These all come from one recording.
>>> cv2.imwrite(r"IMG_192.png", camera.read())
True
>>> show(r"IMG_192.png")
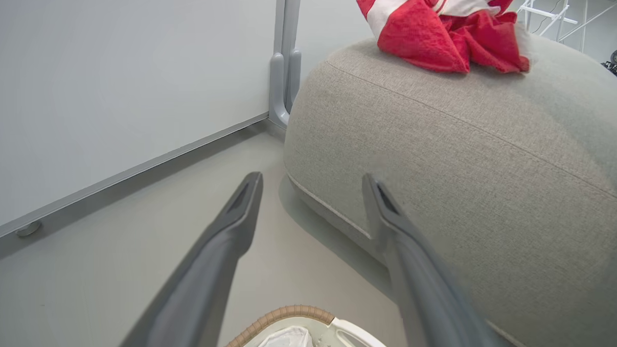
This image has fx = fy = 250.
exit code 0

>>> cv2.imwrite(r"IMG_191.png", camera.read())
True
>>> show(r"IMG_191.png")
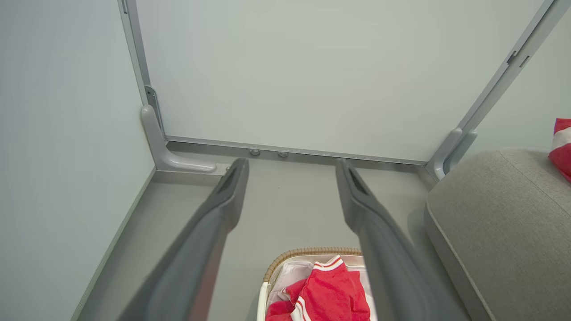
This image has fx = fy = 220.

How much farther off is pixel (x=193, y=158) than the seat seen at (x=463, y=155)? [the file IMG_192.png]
35.5 centimeters.
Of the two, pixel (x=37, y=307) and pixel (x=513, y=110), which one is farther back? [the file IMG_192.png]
Pixel (x=37, y=307).
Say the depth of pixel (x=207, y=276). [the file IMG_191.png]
6.2 centimeters.
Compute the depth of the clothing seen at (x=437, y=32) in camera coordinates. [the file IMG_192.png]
28.2 centimeters.
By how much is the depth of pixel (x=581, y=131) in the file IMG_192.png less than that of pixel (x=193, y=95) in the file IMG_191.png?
33.5 centimeters.
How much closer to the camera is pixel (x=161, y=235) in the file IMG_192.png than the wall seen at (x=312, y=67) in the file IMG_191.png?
9.9 centimeters.
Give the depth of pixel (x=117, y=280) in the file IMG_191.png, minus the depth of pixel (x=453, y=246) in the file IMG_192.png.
12.1 centimeters.
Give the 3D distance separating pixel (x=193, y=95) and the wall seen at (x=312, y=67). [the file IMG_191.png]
32.9 centimeters.
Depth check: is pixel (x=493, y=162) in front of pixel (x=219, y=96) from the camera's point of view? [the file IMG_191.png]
Yep.
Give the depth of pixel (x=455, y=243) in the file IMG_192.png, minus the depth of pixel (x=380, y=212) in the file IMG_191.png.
22.6 centimeters.
